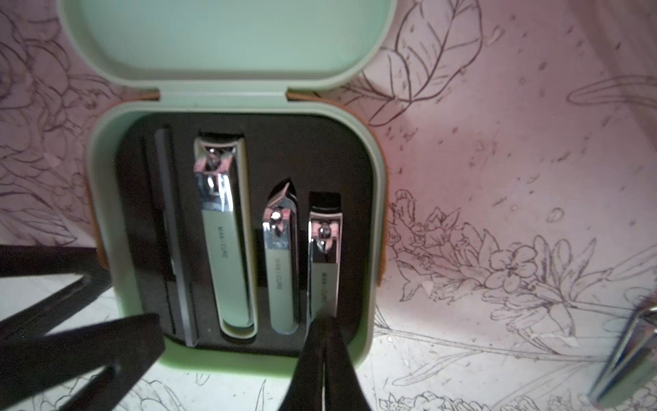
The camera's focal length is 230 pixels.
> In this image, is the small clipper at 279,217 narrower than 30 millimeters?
Yes.
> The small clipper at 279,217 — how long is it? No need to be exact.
Approx. 62 millimeters.
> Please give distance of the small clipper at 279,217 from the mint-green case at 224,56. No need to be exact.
Approx. 57 millimeters.
